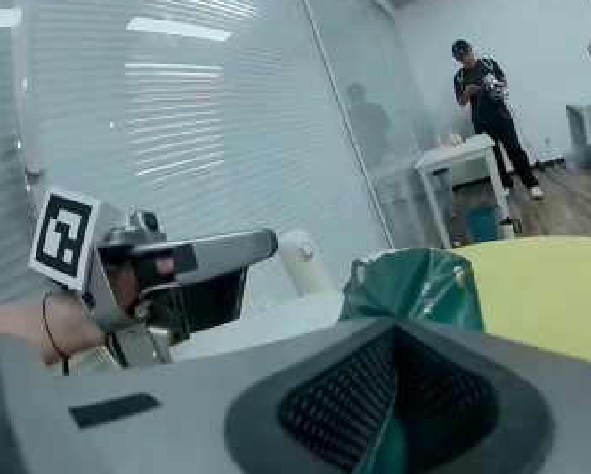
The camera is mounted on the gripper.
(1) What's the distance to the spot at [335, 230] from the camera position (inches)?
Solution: 39.3 inches
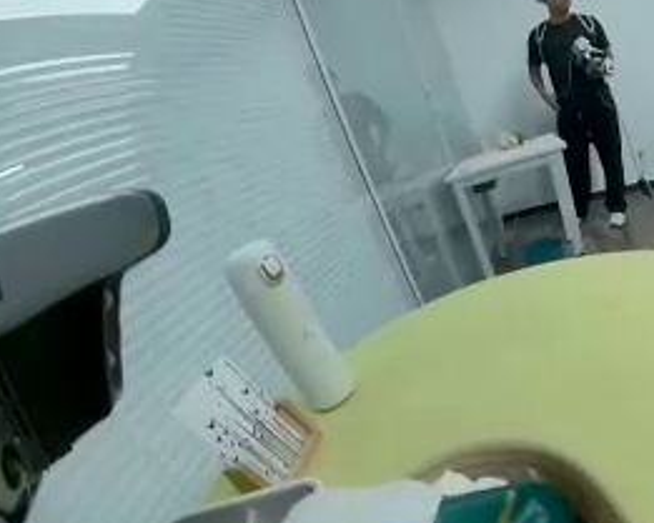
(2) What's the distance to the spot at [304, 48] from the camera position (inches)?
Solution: 43.7 inches
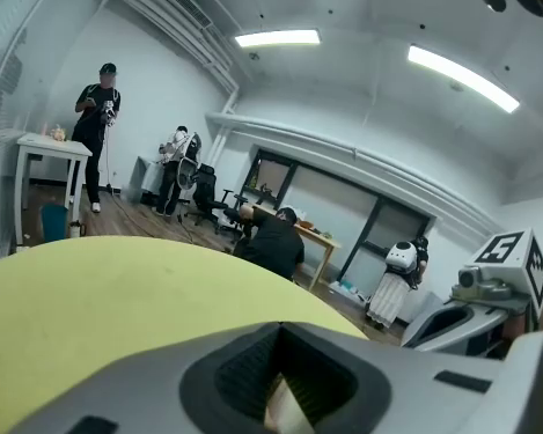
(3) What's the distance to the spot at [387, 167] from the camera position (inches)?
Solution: 78.6 inches
